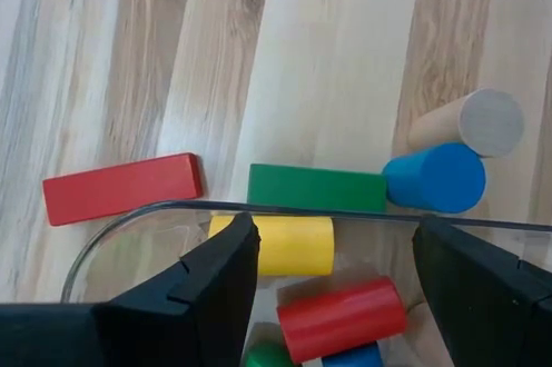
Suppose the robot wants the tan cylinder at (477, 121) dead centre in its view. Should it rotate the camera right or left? right
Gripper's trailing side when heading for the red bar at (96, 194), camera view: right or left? right
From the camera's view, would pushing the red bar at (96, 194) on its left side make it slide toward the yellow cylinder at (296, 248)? yes
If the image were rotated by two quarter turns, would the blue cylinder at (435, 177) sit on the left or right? left
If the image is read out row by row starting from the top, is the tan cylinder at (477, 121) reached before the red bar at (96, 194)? yes
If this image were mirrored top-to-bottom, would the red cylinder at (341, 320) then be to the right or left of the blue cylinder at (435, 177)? left
